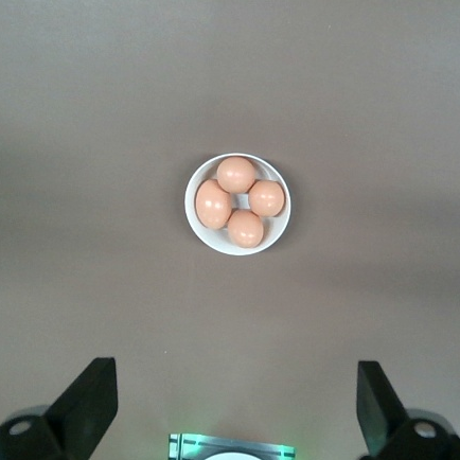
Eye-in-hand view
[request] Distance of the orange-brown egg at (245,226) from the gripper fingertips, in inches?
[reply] It measures 12.2 in.
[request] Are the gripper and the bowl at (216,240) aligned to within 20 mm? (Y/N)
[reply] N
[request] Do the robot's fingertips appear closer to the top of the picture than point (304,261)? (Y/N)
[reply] N.
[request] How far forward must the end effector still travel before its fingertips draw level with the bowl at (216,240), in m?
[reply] I'd say 0.327 m.
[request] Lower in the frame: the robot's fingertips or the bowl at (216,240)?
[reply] In the frame, the robot's fingertips appear lower than the bowl at (216,240).
